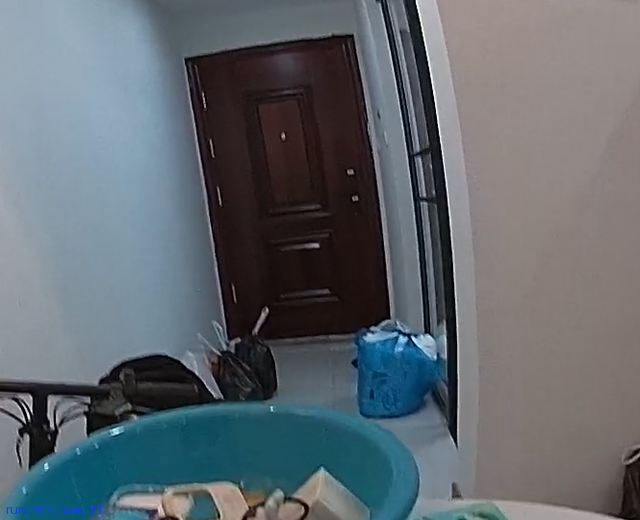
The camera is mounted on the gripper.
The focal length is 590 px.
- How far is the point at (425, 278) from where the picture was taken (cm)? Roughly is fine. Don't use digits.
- three hundred fourteen centimetres
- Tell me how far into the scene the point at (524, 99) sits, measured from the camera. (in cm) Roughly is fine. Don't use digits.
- one hundred forty-nine centimetres
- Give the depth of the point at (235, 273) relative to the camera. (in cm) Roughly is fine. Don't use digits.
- four hundred twenty-eight centimetres
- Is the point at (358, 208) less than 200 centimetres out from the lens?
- no
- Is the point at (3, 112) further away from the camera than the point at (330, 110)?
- no
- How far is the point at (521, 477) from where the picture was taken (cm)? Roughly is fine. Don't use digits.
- one hundred sixty centimetres
